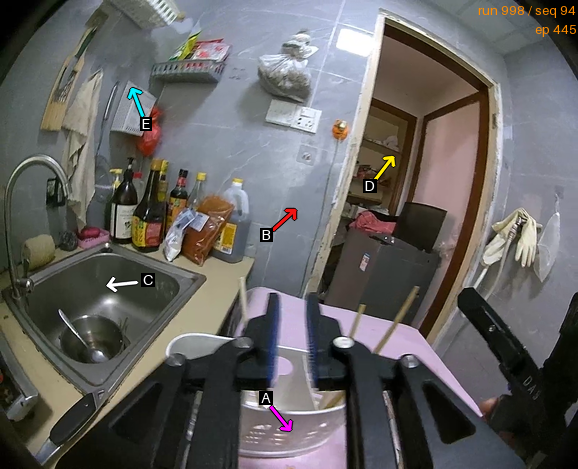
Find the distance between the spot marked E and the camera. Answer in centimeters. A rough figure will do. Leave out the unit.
42
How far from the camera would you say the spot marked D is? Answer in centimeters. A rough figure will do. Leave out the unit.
190
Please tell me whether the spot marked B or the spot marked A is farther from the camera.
spot marked B
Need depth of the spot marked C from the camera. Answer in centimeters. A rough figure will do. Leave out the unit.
46
